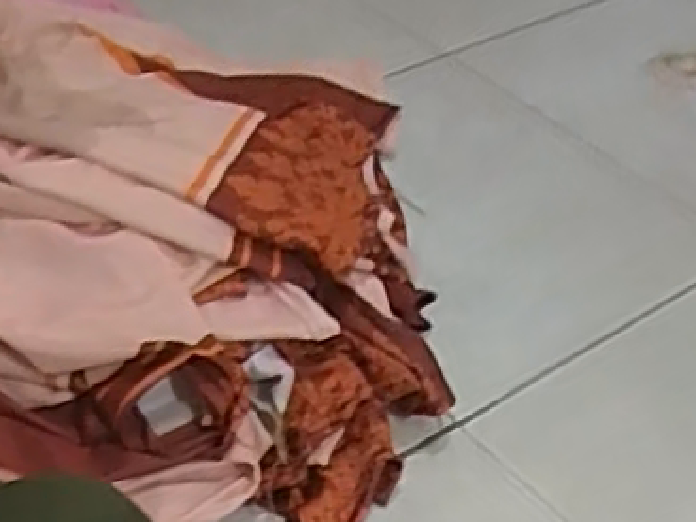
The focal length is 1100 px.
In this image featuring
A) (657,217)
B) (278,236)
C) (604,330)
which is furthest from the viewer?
(657,217)

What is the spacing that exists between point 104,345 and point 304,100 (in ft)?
1.269

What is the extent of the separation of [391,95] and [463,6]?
26.1cm

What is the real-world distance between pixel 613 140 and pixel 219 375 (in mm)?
579

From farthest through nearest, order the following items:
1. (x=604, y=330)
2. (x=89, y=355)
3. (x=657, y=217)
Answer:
(x=657, y=217) → (x=604, y=330) → (x=89, y=355)

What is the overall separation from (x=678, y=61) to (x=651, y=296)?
1.252 feet

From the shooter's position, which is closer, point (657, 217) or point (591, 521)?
point (591, 521)

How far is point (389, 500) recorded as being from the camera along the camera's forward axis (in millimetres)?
773

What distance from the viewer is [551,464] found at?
0.837m

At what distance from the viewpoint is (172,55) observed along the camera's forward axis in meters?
1.002

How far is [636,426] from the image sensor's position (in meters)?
0.883

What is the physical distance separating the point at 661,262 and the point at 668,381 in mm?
134

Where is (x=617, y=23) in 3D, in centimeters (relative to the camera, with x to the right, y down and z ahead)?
(28.7, -25.6, 130.2)

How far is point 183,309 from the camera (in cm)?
75.8

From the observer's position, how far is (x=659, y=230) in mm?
1051

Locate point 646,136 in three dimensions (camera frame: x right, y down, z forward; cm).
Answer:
(28.3, -11.8, 115.1)

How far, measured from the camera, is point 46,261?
732 mm

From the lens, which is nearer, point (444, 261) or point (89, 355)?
point (89, 355)

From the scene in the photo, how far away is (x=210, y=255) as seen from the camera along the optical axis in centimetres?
76.8

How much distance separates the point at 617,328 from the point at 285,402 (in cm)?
33.5

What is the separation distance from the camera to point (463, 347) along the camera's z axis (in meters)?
0.902

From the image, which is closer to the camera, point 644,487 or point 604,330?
point 644,487

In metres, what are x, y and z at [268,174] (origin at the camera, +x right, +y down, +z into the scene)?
(-0.060, -0.063, 0.825)
